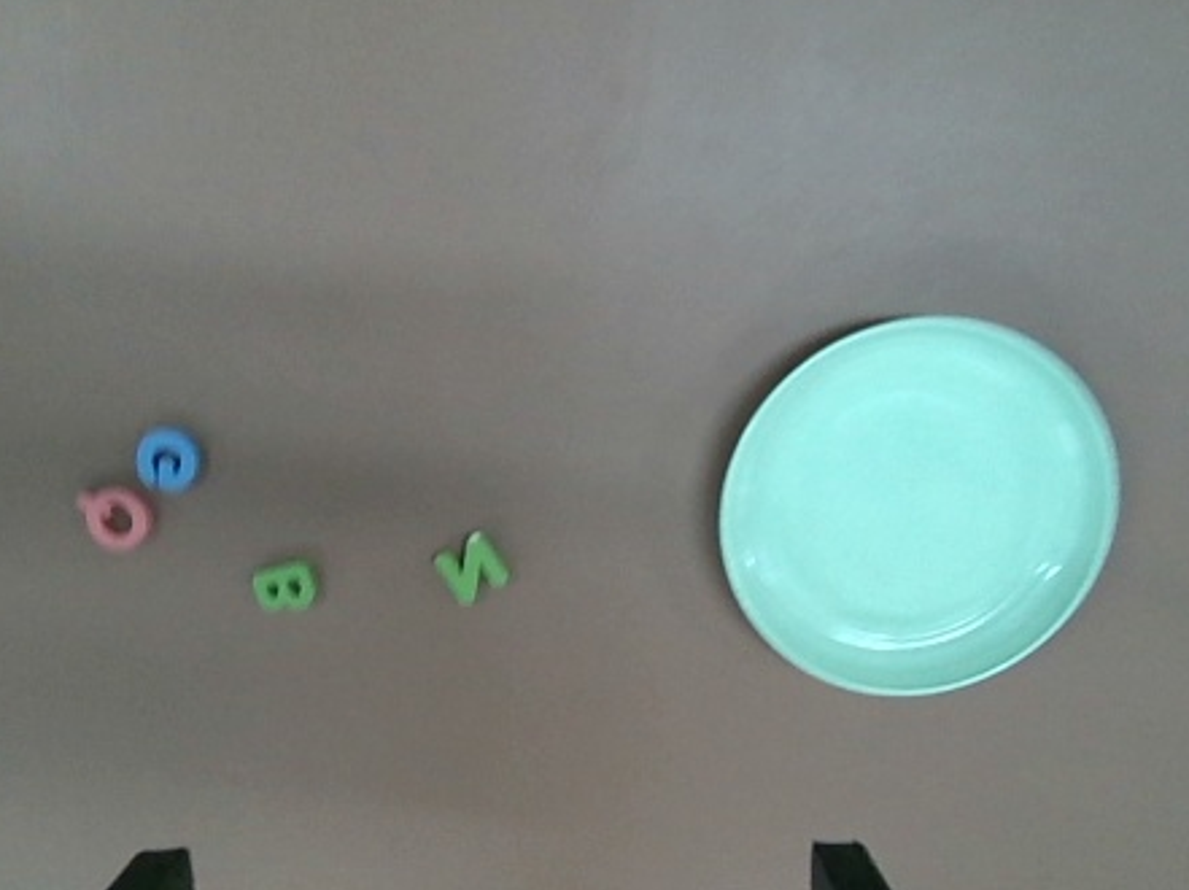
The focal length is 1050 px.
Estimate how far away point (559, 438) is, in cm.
54.1
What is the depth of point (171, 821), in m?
0.605
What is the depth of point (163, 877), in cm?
13.7
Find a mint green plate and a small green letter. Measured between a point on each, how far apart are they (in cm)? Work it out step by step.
Mint green plate: pixel (923, 486), depth ≈ 53.9 cm
Small green letter: pixel (478, 562), depth ≈ 55.3 cm
Gap across the image ≈ 23.5 cm
Depth gap = 55.3 − 53.9 = 1.4 cm
Distance = √(gap across the image² + depth gap²) = √(23.5² + 1.4²) = 23.5 cm
